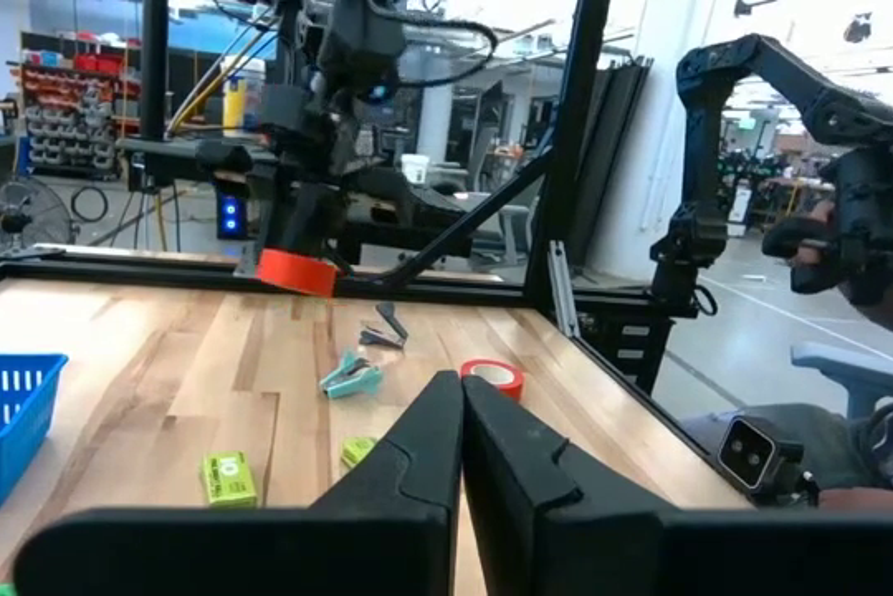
Query: Which way along the left-right axis of the frame is the small yellow-green box at (225,466) from the hand?
Result: left
Query: Looking at the picture, is the teal staple remover at (358,378) to the right or to the left of the fingertips?
Result: left
Query: moving the gripper 50 centimeters forward: do the fingertips end up short of the small yellow-green box at (225,466)?
Result: no
